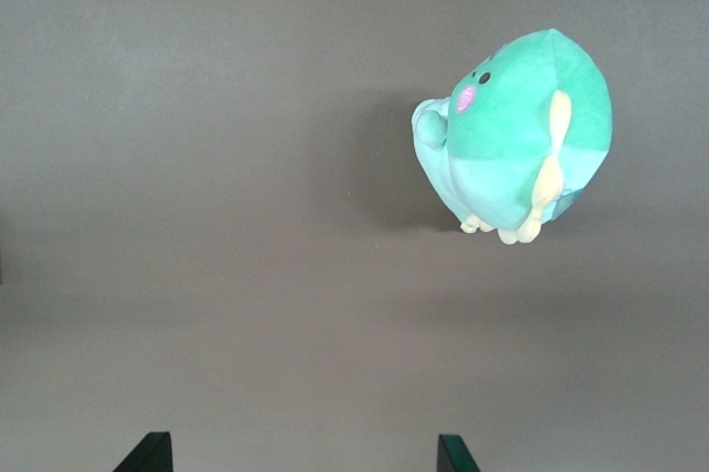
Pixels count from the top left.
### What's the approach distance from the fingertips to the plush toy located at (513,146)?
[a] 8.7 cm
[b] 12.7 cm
b

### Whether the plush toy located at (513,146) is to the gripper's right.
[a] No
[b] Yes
b

